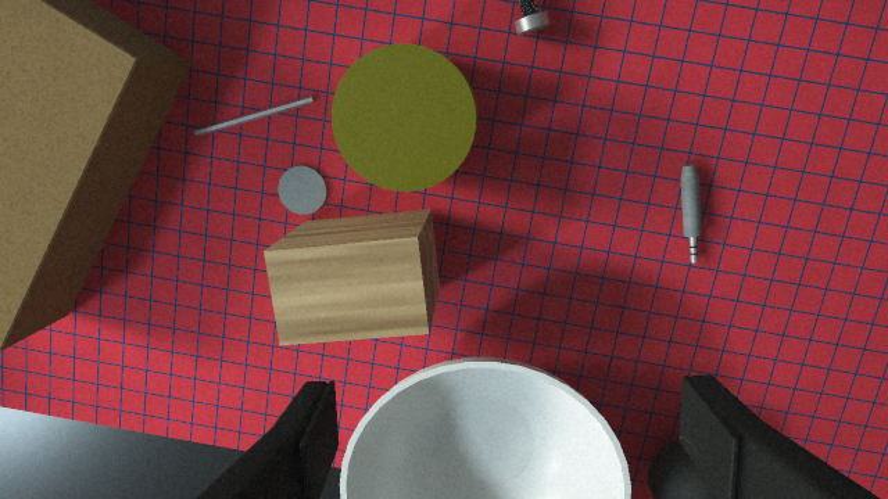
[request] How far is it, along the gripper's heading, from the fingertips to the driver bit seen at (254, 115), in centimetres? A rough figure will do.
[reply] 17
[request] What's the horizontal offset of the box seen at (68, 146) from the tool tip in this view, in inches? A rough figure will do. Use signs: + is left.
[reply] 7
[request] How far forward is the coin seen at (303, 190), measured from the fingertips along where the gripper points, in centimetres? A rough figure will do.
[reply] 17
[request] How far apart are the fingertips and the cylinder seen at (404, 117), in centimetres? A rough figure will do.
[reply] 14
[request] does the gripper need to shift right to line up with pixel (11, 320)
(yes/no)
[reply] no
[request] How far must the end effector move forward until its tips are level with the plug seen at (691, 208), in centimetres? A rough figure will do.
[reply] 16
